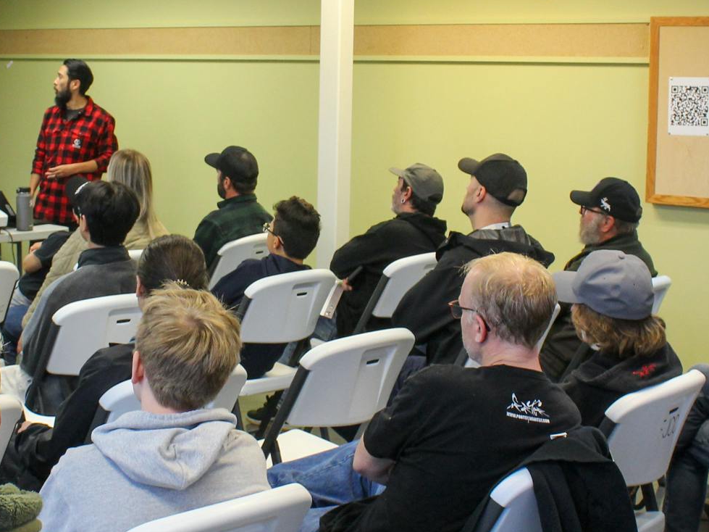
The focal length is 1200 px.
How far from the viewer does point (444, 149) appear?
23.0 ft

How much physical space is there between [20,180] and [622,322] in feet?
21.8

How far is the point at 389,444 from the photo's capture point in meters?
2.51

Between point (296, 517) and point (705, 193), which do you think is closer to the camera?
point (296, 517)

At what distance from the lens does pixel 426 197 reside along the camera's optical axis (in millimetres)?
5122

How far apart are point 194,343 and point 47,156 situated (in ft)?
18.9

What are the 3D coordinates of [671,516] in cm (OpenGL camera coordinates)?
(95, -75, -383)

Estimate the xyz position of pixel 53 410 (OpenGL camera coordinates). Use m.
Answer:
(-0.97, -0.47, -3.85)

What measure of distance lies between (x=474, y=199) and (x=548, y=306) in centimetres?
217

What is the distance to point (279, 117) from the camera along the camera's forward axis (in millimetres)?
7652

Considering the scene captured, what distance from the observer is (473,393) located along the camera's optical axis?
2483 mm

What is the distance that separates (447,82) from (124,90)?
2596mm

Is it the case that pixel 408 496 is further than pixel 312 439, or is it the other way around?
pixel 312 439

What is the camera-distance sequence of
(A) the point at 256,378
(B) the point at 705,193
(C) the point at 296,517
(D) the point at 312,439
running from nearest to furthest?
(C) the point at 296,517 → (D) the point at 312,439 → (A) the point at 256,378 → (B) the point at 705,193

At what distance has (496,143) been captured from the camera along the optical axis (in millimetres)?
6848

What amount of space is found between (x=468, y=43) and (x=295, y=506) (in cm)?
508

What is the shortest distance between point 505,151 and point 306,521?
4.25 m

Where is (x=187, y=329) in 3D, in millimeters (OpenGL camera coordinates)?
(-312, -117, -2231)

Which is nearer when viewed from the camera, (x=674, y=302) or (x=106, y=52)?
(x=674, y=302)

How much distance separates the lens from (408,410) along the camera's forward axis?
2.49 metres

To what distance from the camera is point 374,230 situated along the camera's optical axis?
506 centimetres

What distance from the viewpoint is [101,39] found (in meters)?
8.45

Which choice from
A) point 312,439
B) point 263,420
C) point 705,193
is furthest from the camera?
point 705,193
